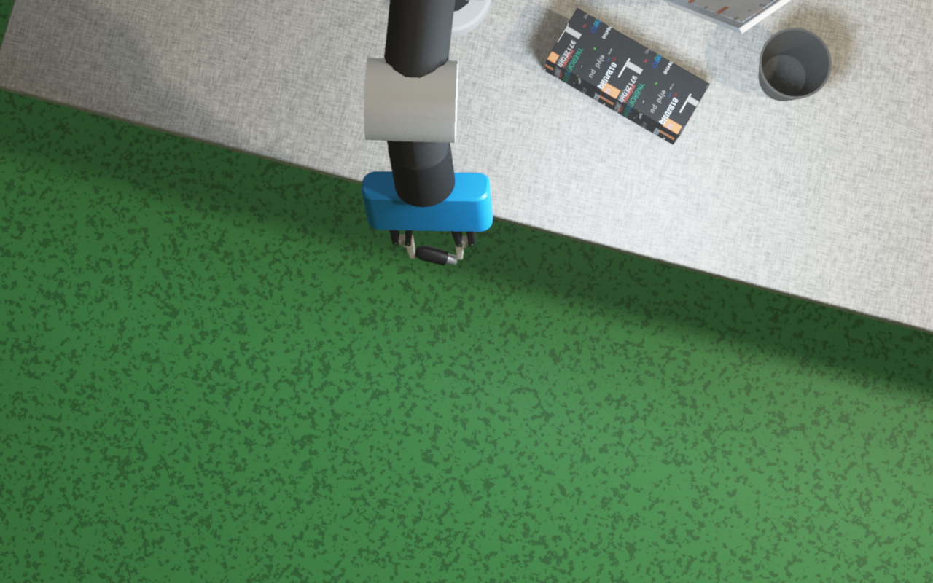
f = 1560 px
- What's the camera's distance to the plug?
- 1.84 metres
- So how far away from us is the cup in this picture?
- 1.99 metres
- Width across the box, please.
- 0.09 metres
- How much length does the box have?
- 0.19 metres
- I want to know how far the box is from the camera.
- 1.92 metres
